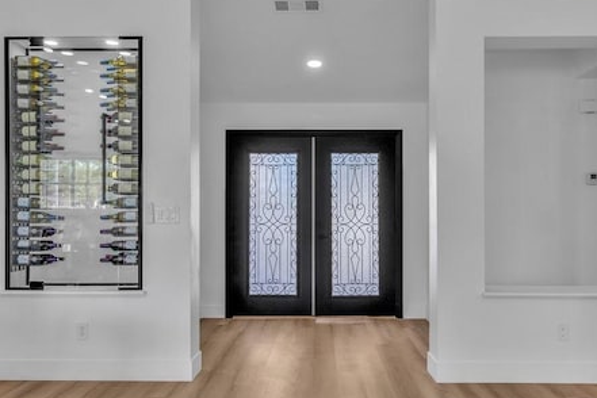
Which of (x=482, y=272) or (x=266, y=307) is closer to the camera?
(x=482, y=272)

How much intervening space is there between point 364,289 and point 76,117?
12.3ft

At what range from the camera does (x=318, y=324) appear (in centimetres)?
559

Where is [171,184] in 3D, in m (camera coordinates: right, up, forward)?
(-0.84, 0.09, 3.52)

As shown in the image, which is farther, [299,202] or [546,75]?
[299,202]

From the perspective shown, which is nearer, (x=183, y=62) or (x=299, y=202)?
(x=183, y=62)

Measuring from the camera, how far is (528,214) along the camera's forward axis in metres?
5.18

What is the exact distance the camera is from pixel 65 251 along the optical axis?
356 centimetres

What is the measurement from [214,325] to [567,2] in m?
4.32

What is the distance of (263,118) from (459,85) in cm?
306

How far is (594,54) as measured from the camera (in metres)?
4.59

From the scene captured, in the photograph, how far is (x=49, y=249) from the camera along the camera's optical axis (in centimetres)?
356

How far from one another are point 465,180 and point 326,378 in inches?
63.1

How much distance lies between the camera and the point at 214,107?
244 inches

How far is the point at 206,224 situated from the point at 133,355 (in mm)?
2778

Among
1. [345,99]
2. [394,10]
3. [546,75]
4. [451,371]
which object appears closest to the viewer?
[451,371]

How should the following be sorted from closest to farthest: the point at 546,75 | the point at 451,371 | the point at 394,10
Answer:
the point at 451,371
the point at 394,10
the point at 546,75

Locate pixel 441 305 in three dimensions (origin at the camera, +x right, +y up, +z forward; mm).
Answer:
(939, -695, 3417)

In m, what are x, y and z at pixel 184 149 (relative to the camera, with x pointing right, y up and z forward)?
(-0.75, 0.32, 3.52)

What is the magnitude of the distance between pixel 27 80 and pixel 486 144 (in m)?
4.02

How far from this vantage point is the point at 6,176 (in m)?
3.56

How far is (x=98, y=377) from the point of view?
3.48 meters

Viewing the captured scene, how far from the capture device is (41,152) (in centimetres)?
359
